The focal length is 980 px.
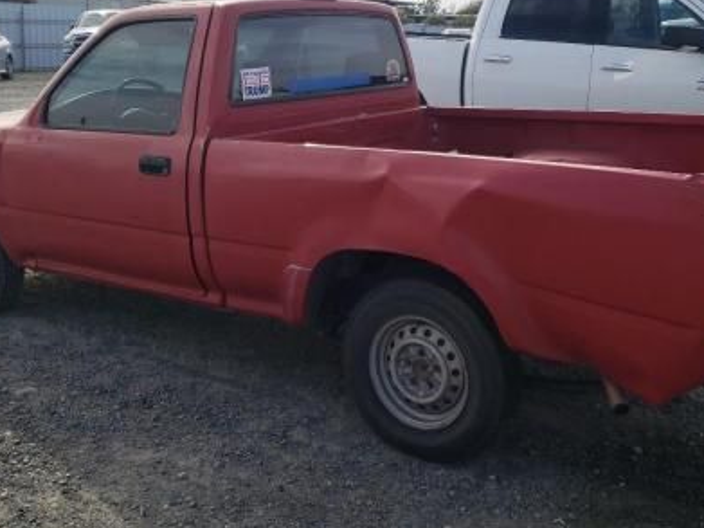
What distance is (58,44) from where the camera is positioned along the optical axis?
30168 mm

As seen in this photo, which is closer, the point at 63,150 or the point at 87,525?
the point at 87,525

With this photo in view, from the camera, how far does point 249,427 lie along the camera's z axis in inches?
165

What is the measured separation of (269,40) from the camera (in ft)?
15.1

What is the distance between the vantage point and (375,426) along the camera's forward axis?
13.1 feet

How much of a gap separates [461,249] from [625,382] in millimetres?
712

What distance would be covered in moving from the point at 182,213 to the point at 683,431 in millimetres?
2346

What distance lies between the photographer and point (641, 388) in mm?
3210

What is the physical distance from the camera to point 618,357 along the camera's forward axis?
3.22 metres

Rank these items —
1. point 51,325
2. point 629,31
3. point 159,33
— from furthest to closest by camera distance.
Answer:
1. point 629,31
2. point 51,325
3. point 159,33

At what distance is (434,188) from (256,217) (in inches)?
35.1

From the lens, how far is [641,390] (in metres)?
3.21

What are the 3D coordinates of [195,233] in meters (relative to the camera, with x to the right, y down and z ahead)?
(-0.69, -0.14, 4.30)

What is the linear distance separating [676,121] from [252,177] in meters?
2.19

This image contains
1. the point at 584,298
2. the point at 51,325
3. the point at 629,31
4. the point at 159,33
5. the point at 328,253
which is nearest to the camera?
the point at 584,298

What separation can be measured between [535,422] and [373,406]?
2.53ft

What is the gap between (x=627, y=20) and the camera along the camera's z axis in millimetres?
8310

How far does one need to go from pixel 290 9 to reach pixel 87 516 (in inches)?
100

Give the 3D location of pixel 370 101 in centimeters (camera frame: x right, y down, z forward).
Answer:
(10, -87, 519)

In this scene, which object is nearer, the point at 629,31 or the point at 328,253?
the point at 328,253

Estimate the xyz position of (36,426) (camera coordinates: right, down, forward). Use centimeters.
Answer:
(-134, 69, 419)

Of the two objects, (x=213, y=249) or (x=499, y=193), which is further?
(x=213, y=249)

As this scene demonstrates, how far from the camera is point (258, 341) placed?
5194mm
